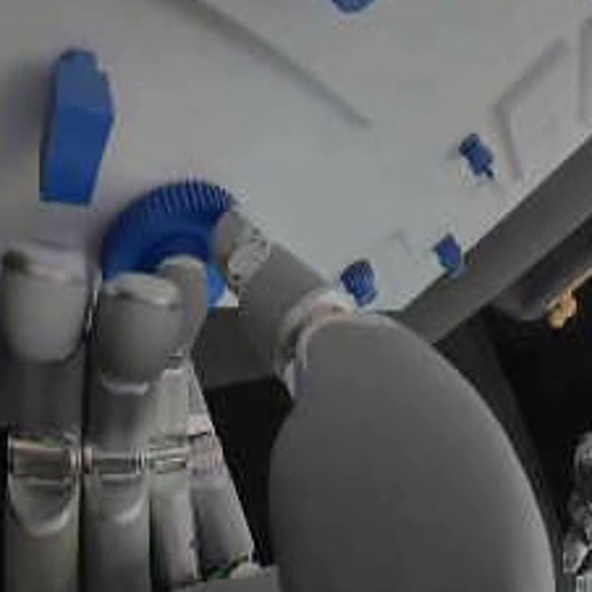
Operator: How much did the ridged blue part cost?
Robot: Can't tell from the photo.
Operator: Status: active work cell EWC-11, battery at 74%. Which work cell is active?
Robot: EWC-11.
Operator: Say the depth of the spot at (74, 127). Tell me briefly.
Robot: It's about 6.0 cm away.
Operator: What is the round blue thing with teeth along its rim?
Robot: A gear.
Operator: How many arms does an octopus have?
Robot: Eight.
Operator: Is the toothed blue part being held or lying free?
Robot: Being held.
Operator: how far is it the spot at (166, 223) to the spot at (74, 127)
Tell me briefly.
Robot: roughly 5.5 cm
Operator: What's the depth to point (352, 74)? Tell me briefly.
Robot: I'd estimate 10.5 cm.
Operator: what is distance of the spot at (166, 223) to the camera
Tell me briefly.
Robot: Approximately 11.4 cm.
